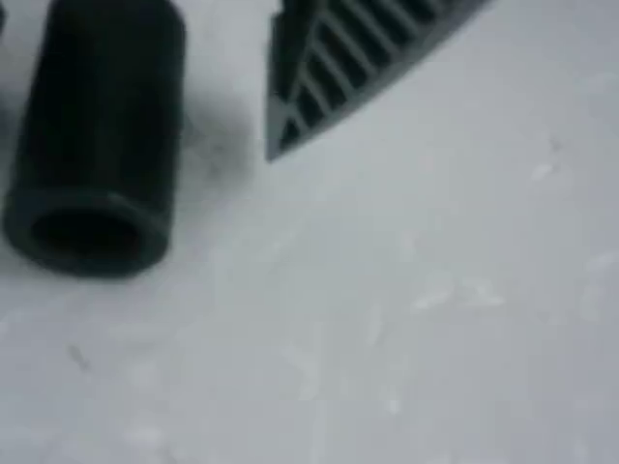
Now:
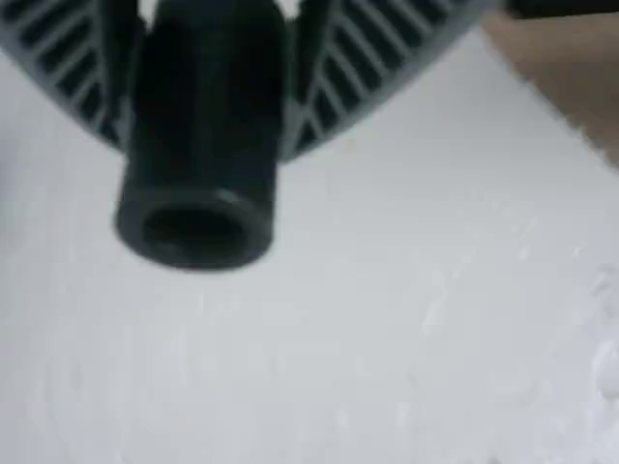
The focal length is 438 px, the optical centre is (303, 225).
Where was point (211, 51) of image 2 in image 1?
moved
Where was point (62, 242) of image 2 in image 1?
out of view
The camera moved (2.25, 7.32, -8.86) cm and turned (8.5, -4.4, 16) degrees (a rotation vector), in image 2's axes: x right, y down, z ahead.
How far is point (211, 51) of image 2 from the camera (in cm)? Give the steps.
Same point in image 1: it moved, so can't triangulate
Depth ≈ 10.4 cm
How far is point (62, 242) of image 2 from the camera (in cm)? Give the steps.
Same point in image 1: out of view, so can't triangulate
Depth ≈ 24.2 cm
